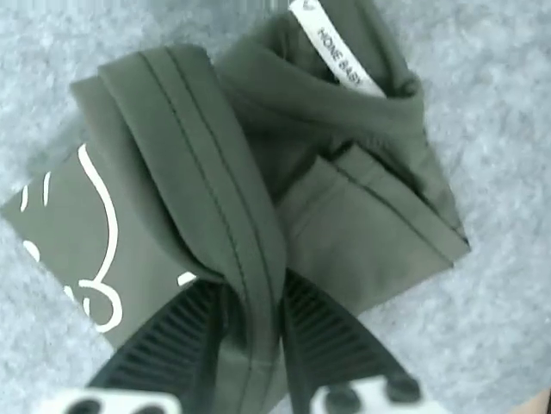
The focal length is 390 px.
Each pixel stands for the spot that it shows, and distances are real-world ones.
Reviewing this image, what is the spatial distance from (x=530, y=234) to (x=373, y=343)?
0.491 feet

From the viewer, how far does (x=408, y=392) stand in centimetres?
7.5

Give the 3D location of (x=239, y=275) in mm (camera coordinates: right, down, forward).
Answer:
(-10, 20, 116)

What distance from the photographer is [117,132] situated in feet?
0.366

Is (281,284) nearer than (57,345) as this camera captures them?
Yes

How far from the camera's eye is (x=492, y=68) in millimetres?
173

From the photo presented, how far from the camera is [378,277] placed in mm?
177

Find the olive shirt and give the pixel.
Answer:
(207, 181)

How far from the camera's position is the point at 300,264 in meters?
0.174

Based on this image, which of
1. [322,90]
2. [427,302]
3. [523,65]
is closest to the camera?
[322,90]

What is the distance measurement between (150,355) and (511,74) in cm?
18.4

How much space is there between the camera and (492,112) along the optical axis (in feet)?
0.588

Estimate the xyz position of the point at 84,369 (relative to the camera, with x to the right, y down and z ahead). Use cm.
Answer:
(-10.7, 9.1, 22.0)

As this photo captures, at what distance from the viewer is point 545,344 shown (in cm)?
21.4

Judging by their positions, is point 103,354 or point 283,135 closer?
point 283,135

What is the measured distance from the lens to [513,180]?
189mm

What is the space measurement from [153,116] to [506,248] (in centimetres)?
18.3

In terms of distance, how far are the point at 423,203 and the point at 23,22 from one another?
19.0cm
